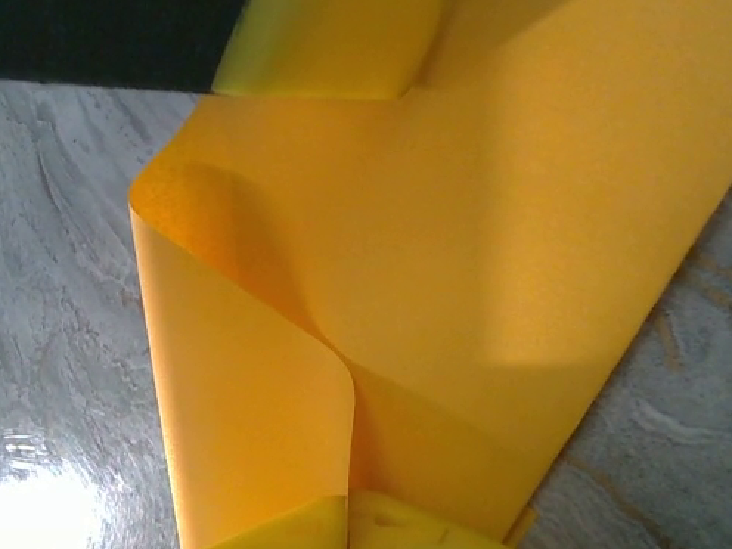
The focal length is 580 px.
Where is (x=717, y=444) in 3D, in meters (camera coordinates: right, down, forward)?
(0.041, 0.020, 0.067)

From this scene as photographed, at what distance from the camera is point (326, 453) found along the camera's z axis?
9.9 cm

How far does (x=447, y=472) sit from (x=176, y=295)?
72 mm

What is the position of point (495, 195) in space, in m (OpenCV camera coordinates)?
(0.018, -0.011, 0.083)

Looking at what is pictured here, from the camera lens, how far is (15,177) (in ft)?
0.605

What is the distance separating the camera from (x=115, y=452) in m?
0.142

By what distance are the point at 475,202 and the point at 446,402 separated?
0.098 ft

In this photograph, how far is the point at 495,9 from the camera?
0.085 m

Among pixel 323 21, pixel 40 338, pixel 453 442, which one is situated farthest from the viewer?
pixel 40 338

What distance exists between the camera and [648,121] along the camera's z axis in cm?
7.2

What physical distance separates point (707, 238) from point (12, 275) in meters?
0.192

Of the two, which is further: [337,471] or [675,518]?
[337,471]

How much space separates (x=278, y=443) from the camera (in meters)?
0.105

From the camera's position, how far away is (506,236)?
82 mm

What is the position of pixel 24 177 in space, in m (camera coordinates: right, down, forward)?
(-0.109, -0.031, 0.180)

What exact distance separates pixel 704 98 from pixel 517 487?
0.055 m

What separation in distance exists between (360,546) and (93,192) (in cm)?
12.4

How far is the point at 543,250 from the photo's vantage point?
0.079m

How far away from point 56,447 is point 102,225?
67mm

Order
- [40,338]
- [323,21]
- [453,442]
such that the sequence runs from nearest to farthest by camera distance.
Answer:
1. [323,21]
2. [453,442]
3. [40,338]

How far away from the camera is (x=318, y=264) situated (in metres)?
0.103

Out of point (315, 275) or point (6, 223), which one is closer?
point (315, 275)
